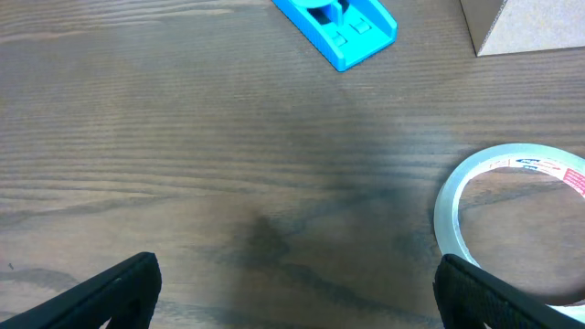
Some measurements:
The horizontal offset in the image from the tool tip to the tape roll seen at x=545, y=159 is 5in right.
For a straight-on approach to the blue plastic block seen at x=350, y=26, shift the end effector 2in right and 3in up.
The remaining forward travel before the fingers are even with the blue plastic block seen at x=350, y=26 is 7in.
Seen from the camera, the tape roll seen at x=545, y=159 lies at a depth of 6in.
